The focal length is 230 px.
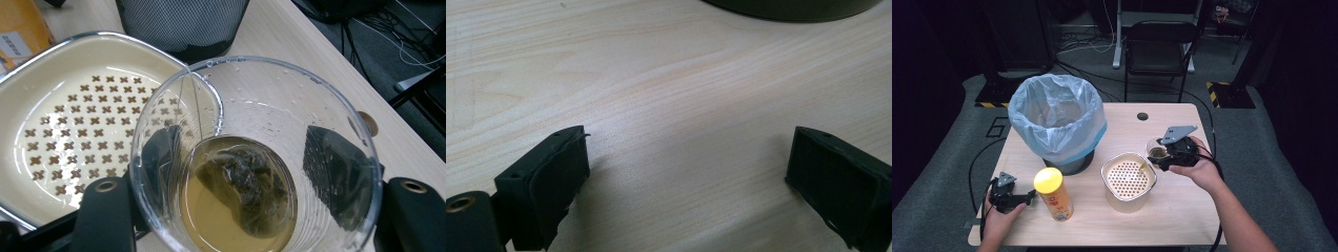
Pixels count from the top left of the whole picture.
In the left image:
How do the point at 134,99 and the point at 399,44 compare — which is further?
the point at 399,44

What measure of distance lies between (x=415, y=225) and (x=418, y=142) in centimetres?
44.1

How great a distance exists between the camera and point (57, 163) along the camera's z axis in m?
0.16

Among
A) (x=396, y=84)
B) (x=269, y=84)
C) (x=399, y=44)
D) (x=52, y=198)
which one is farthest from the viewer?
(x=399, y=44)

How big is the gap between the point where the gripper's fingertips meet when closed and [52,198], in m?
0.13

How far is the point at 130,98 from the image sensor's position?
191 mm

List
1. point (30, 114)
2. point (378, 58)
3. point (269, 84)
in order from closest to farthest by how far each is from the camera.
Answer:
point (269, 84), point (30, 114), point (378, 58)

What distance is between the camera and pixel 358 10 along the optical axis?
65.10 inches

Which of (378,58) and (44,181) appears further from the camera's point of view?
(378,58)

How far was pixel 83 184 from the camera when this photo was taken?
0.15 m

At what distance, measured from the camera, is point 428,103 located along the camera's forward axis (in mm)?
848

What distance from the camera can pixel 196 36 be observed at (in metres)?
0.32

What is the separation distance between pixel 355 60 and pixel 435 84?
2.315 ft

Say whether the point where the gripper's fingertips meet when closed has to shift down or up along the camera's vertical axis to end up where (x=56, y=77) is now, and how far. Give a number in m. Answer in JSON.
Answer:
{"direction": "up", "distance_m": 0.044}

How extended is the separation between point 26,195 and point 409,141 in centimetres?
50.0

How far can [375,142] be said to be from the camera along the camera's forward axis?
366 millimetres

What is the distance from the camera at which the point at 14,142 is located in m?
0.15

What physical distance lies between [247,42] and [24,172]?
365 mm

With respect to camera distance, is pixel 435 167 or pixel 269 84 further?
pixel 435 167

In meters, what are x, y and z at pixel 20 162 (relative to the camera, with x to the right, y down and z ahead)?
(-0.134, 0.024, 0.150)

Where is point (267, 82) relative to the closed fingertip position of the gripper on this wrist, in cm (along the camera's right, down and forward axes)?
(1.4, -2.9, 0.6)

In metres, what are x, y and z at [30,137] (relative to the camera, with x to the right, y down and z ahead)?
(-0.135, 0.008, 0.160)

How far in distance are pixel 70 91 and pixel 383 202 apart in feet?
0.69

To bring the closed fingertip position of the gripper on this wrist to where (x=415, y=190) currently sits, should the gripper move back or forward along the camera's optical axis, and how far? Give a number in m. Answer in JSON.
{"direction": "back", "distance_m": 0.047}

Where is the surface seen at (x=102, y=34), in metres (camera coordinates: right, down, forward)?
(-0.098, -0.075, 0.185)

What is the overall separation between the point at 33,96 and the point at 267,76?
0.555 ft

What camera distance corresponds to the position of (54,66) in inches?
6.81
